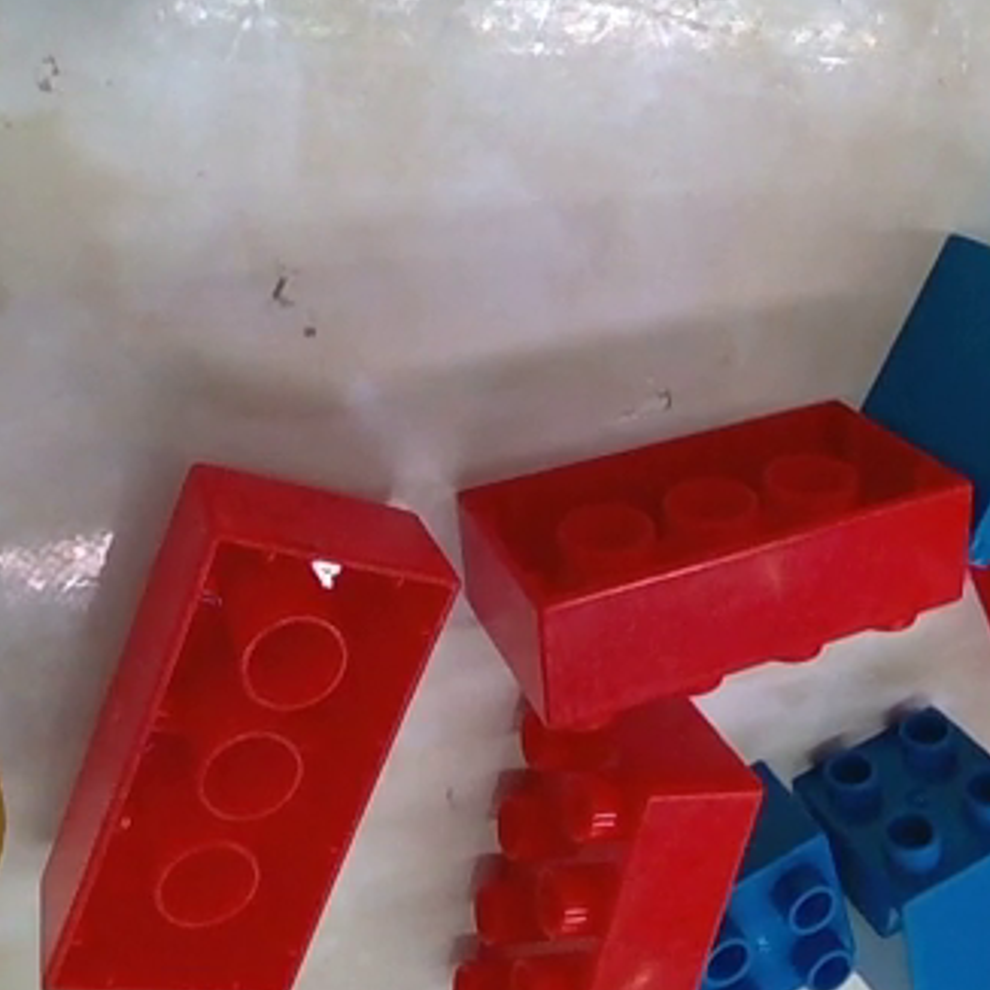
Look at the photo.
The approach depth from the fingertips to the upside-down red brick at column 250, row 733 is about 1.5 in.
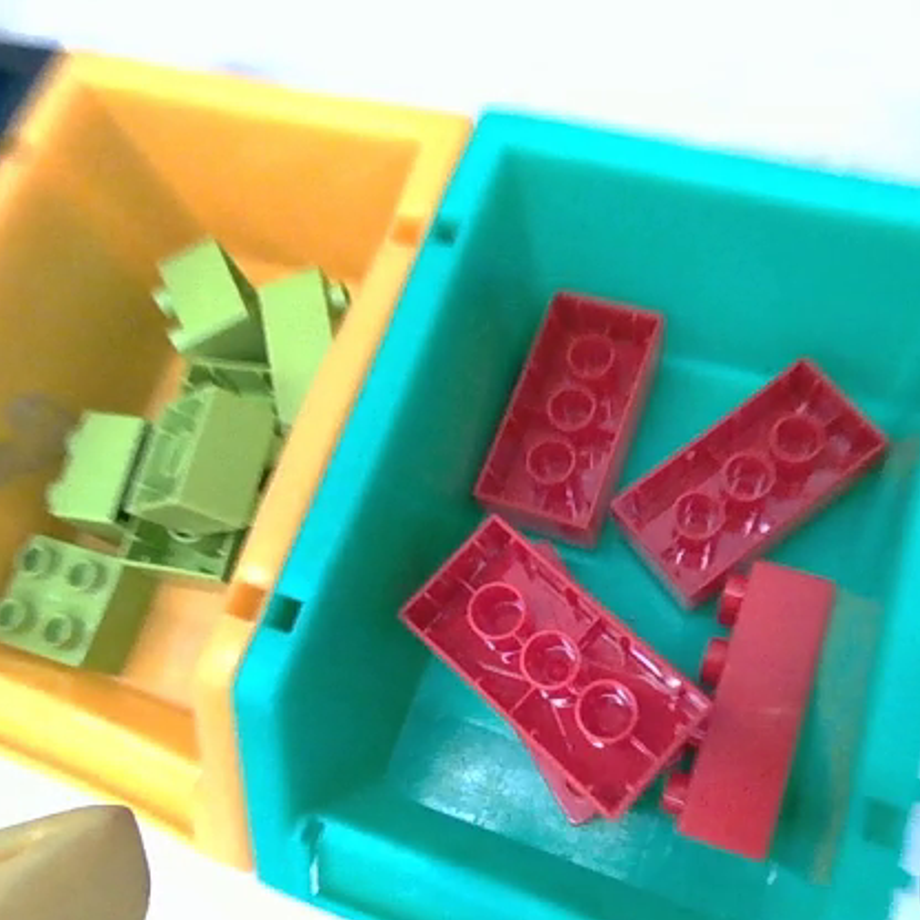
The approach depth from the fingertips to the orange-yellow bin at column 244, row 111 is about 6.8 in.
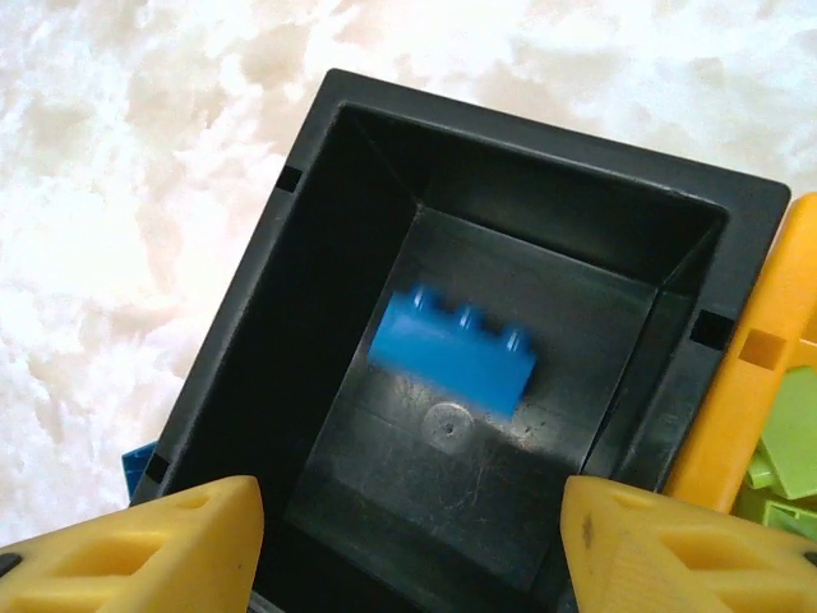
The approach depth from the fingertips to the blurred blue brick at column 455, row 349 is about 3.2 in.
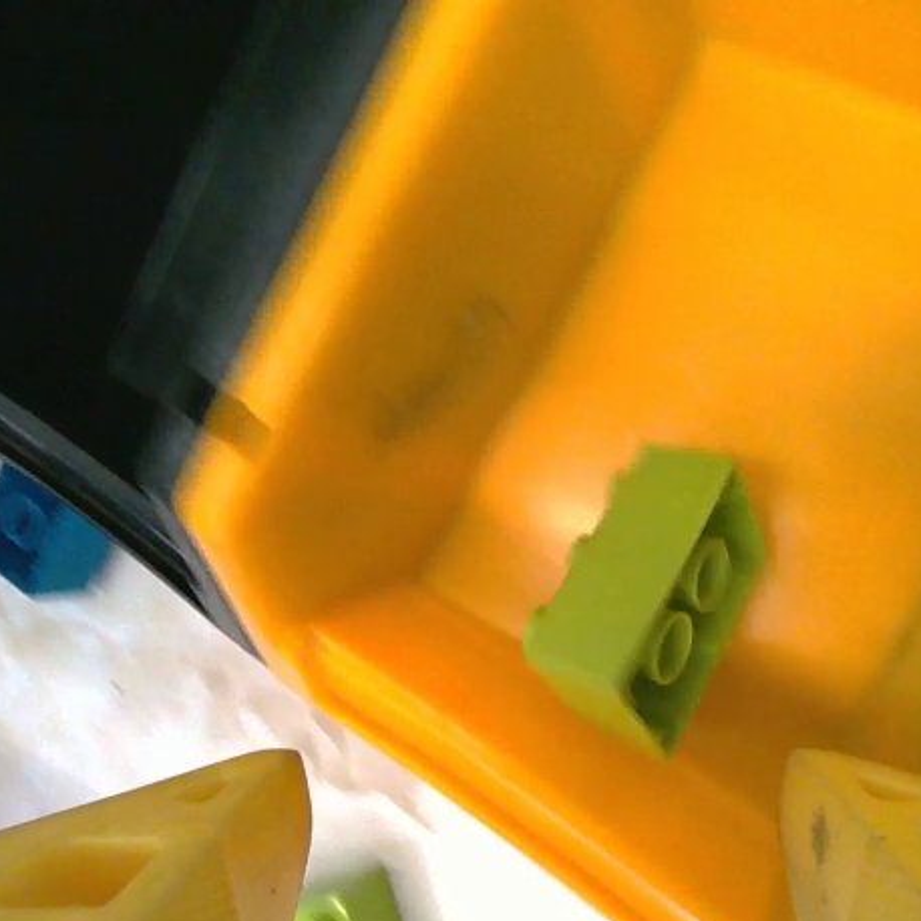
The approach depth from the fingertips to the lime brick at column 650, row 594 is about 1.7 in.
